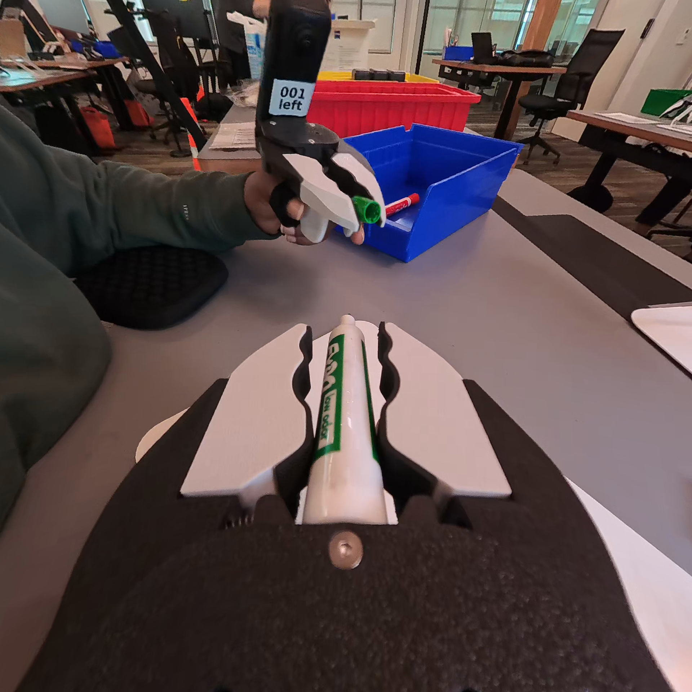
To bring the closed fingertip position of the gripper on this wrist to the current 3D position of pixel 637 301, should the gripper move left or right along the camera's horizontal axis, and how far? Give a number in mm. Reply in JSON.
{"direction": "right", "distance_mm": 355}

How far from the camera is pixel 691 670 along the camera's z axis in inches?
5.61

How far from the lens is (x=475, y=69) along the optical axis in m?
2.428

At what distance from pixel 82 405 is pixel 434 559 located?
29.3 centimetres

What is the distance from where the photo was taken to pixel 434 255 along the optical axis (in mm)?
419

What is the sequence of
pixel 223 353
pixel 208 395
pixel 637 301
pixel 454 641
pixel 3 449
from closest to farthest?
1. pixel 454 641
2. pixel 208 395
3. pixel 3 449
4. pixel 223 353
5. pixel 637 301

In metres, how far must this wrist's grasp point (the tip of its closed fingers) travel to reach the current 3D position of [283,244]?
0.335

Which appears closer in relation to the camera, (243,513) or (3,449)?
(243,513)

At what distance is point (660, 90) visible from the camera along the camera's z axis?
63.64 inches

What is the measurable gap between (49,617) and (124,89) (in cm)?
546.6

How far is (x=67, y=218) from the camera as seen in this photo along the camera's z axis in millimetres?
312

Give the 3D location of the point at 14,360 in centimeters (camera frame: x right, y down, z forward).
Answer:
(-23.4, 1.0, 20.5)

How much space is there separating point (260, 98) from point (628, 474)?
0.427m

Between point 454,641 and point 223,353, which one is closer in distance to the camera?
point 454,641

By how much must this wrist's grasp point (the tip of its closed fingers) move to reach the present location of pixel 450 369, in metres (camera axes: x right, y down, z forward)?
(0.036, 0.016, -0.046)

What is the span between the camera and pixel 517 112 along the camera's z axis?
3.465 metres

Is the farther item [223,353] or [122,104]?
[122,104]

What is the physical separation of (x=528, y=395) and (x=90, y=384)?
1.230 ft

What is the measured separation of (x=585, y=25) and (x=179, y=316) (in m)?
6.639

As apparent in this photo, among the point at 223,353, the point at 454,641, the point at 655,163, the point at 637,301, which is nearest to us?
the point at 454,641

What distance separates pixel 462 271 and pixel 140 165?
12.602 feet

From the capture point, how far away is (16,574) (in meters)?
0.161

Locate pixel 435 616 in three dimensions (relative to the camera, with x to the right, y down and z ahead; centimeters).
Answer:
(1.3, 3.9, 4.2)

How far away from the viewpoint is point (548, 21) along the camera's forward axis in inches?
120.26

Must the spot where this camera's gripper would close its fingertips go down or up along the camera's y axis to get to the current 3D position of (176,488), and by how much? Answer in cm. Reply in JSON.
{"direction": "down", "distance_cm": 3.9}

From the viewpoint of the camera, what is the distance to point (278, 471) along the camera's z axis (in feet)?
0.220

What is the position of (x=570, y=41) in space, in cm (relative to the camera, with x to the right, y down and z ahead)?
(317.9, -431.3, 411.4)
